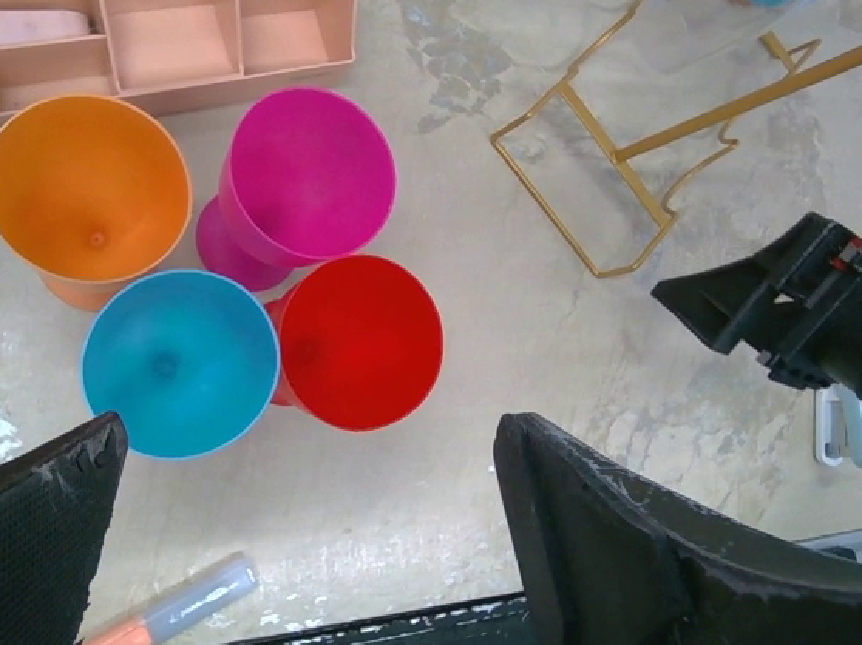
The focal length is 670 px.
> Where, right or left, would the rack at x=220, y=13 be in a left-right mirrored copy of the picture?
right
> Pushing the rack at x=220, y=13 rightward: does that bring it nearer the image centre?
yes
> Scanning this photo from top to bottom, which do you reach first, the blue cup at x=183, y=354 or the orange cup at x=82, y=168?
the orange cup
> Trimming the image from the bottom edge upward, which of the orange cup at x=82, y=168 or the blue cup at x=183, y=354 stays visible longer?
the orange cup
